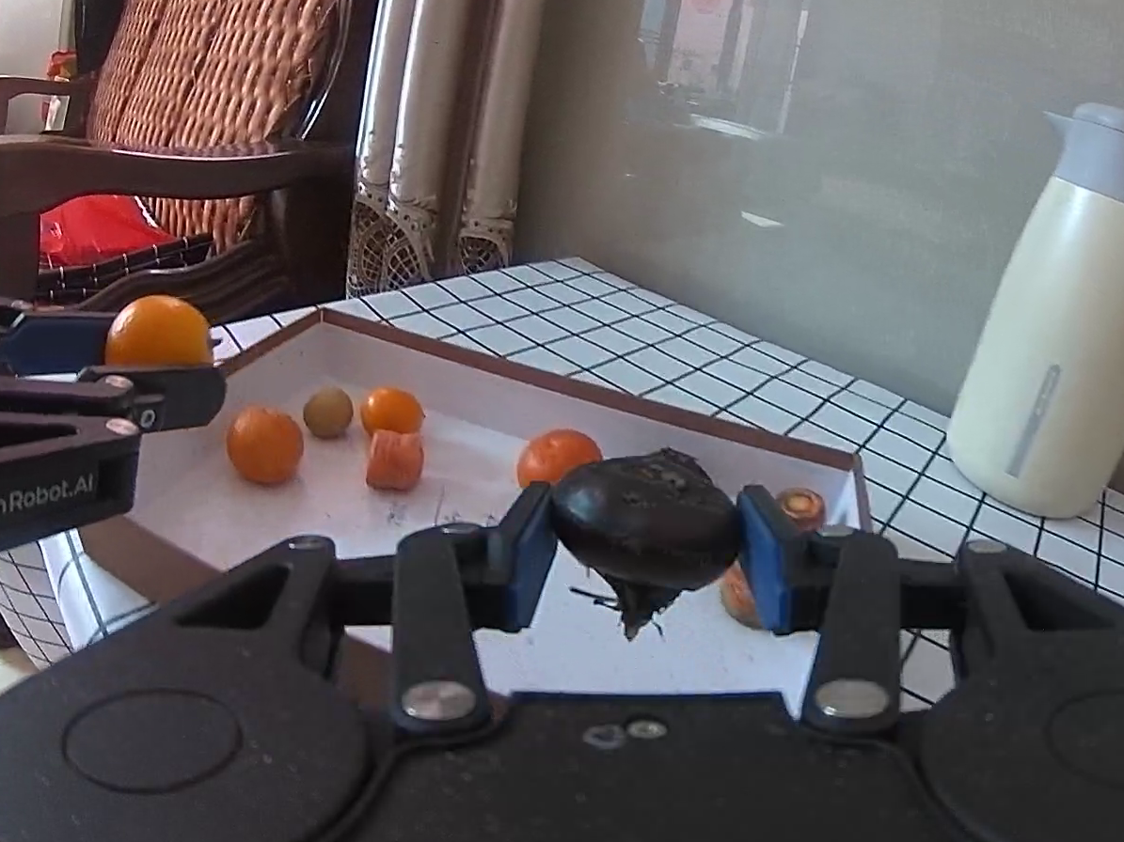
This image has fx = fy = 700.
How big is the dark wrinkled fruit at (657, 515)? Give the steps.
True span ≈ 3.1 cm
Opposite edges: (586, 565), (709, 479)
Span in the image = √((709 - 586)² + (565 - 479)²) = 150 px
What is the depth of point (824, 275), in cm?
62.5
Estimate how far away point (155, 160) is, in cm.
58.8
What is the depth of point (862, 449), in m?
0.475
